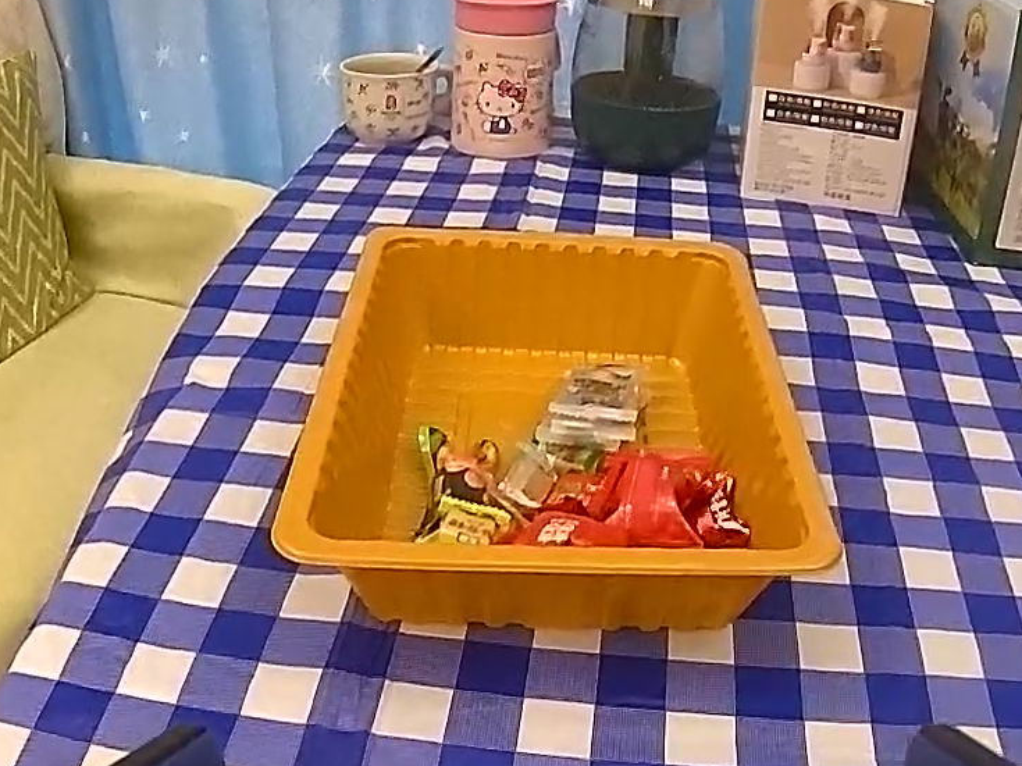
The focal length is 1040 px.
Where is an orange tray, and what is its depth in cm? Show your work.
Position in the image: (344, 414)
Endpoints: (305, 424), (807, 440)
Apparent size = sqrt((807 - 305)**2 + (440 - 424)**2) = 502 px
True size ~ 21.5 cm
Distance from the camera = focal length * true size / apparent size = 1040 * 21.5 / 502 = 44.5 cm
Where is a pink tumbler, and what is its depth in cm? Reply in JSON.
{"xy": [504, 66], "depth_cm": 80.3}
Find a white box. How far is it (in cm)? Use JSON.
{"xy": [839, 82], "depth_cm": 73.9}
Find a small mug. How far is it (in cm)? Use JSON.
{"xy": [384, 95], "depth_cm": 82.6}
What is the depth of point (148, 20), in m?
1.24
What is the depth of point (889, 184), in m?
0.78
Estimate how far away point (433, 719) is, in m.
0.39
